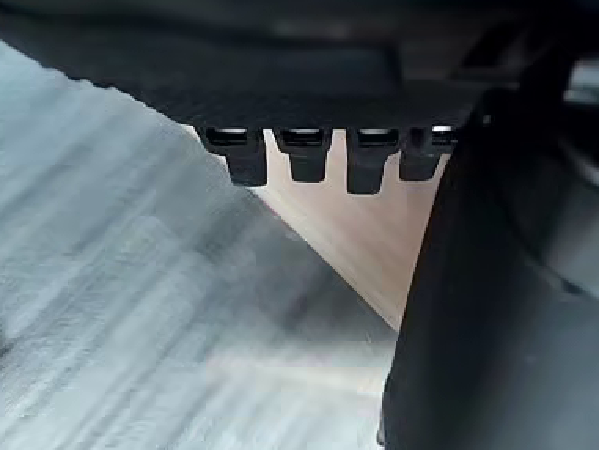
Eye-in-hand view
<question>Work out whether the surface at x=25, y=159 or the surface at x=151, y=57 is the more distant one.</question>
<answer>The surface at x=25, y=159</answer>
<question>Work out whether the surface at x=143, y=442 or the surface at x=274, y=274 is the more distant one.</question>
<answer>The surface at x=274, y=274</answer>
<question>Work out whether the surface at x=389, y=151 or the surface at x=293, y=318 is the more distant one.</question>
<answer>The surface at x=293, y=318</answer>
